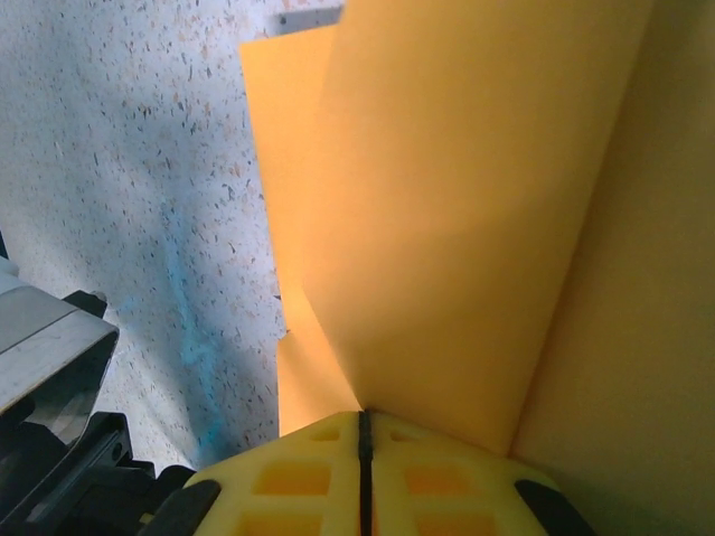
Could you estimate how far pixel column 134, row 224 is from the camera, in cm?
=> ~16.9 cm.
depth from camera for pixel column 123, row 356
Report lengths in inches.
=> ~9.2 in.
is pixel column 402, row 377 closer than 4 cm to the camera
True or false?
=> False.
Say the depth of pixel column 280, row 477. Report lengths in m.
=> ~0.069 m.
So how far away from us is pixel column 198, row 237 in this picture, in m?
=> ~0.132 m.
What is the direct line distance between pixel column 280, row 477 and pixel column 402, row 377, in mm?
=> ~27 mm.
